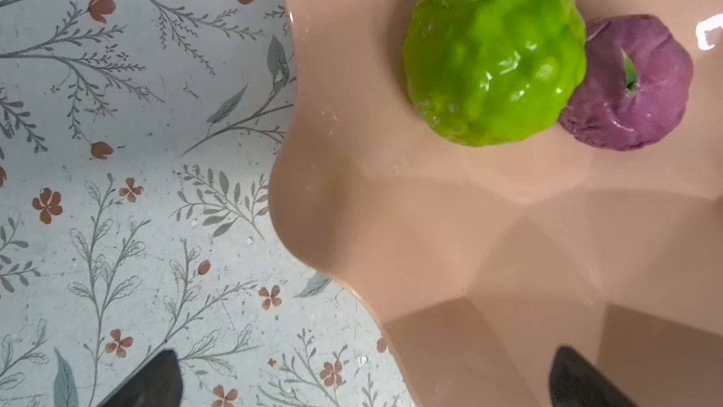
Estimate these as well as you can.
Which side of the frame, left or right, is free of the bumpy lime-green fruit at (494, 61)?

Left

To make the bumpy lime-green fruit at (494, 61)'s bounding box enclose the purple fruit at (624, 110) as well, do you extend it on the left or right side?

Right

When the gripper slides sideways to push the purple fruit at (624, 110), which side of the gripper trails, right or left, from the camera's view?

Left

